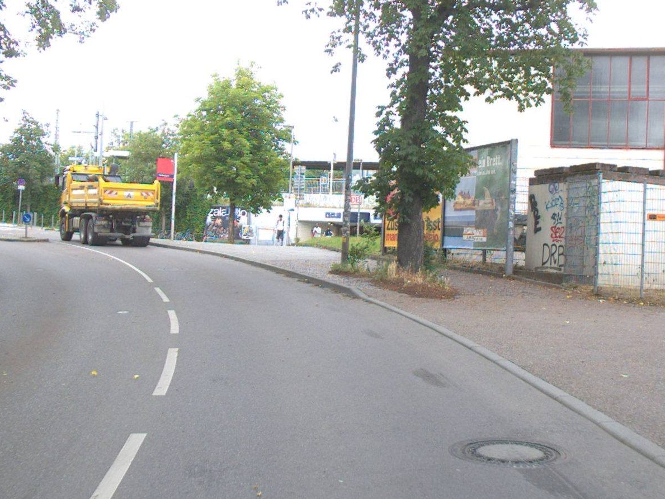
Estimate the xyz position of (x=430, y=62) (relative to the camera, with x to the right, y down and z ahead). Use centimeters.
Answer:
(213, -387, 1949)

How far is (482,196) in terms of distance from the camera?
23.8 m

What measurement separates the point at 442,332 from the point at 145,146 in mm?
60540

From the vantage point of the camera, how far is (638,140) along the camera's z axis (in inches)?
1573

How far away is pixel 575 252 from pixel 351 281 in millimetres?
5348

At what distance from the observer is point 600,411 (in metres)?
7.34

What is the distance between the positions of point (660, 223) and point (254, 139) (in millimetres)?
37348

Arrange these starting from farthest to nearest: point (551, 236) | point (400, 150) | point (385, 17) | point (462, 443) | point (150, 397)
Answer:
point (551, 236) → point (400, 150) → point (385, 17) → point (150, 397) → point (462, 443)

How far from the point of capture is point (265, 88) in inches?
2218

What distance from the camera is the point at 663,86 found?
1582 inches

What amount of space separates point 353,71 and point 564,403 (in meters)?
16.1

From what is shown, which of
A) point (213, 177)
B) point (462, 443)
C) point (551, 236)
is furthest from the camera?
point (213, 177)

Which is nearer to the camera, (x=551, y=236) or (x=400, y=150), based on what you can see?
(x=400, y=150)

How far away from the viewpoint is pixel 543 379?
879 centimetres

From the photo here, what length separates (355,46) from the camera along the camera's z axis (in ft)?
70.3

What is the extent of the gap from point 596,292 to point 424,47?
20.2 ft

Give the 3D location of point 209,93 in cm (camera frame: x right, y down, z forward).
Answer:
(-762, -918, 5583)

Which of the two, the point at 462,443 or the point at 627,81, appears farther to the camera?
the point at 627,81

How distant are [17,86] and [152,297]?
280 inches

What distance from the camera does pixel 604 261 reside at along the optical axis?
20305 millimetres

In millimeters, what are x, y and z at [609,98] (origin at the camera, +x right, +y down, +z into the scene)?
(12434, -6480, 40252)

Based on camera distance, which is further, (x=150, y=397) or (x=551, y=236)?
(x=551, y=236)

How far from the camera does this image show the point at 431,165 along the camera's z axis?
61.9 ft
